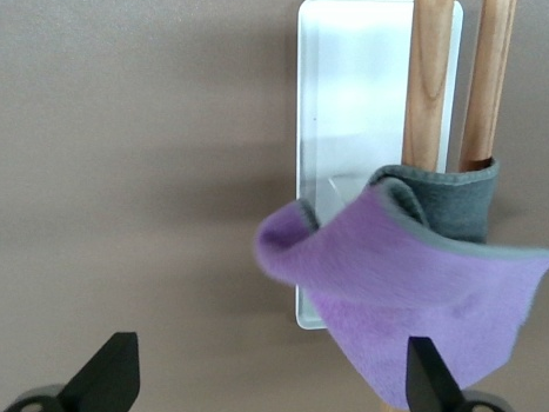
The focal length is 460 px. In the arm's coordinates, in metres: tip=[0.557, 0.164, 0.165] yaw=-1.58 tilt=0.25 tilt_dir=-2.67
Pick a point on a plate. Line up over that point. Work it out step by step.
Plate: pixel (347, 80)
Going straight down, the gripper lands at: (265, 259)
Error right in the picture ≈ 0.061 m
Error up in the picture ≈ 0.086 m
Picture right, in the arm's axes = (cos(yaw), sin(yaw)) = (cos(-1.58), sin(-1.58)) = (-0.009, -1.000)
Picture up, in the arm's axes = (-sin(yaw), cos(yaw)) = (1.000, -0.009)
Move = error right × picture right + error up × picture up = 0.061 × (-0.009, -1.000) + 0.086 × (1.000, -0.009) = (0.085, -0.062) m
New position = tip + move = (0.557, 0.164) + (0.085, -0.062) = (0.642, 0.102) m
Length of the move = √(0.085² + (-0.062)²) = 0.105 m
Lined up to begin with (within 0.02 m)? 0.105 ≥ 0.02, so no
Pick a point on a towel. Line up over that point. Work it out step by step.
Towel: pixel (430, 279)
Going straight down, the gripper lands at: (265, 259)
Error right in the picture ≈ 0.064 m
Error up in the picture ≈ 0.020 m (measured parallel to the ground, though from here the point appears below the landing spot)
Picture right, in the arm's axes = (cos(yaw), sin(yaw)) = (cos(-1.58), sin(-1.58)) = (-0.009, -1.000)
Picture up, in the arm's axes = (-sin(yaw), cos(yaw)) = (1.000, -0.009)
Move = error right × picture right + error up × picture up = 0.064 × (-0.009, -1.000) + 0.020 × (1.000, -0.009) = (0.019, -0.064) m
New position = tip + move = (0.557, 0.164) + (0.019, -0.064) = (0.576, 0.100) m
Length of the move = √(0.019² + (-0.064)²) = 0.067 m
Lined up to begin with (within 0.02 m)? 0.067 ≥ 0.02, so no
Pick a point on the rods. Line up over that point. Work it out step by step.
Rods: pixel (433, 67)
Going straight down, the gripper lands at: (265, 259)
Error right in the picture ≈ 0.068 m
Error up in the picture ≈ 0.100 m
Picture right, in the arm's axes = (cos(yaw), sin(yaw)) = (cos(-1.58), sin(-1.58)) = (-0.009, -1.000)
Picture up, in the arm's axes = (-sin(yaw), cos(yaw)) = (1.000, -0.009)
Move = error right × picture right + error up × picture up = 0.068 × (-0.009, -1.000) + 0.100 × (1.000, -0.009) = (0.099, -0.069) m
New position = tip + move = (0.557, 0.164) + (0.099, -0.069) = (0.656, 0.095) m
Length of the move = √(0.099² + (-0.069)²) = 0.121 m
Lined up to begin with (within 0.02 m)? 0.121 ≥ 0.02, so no
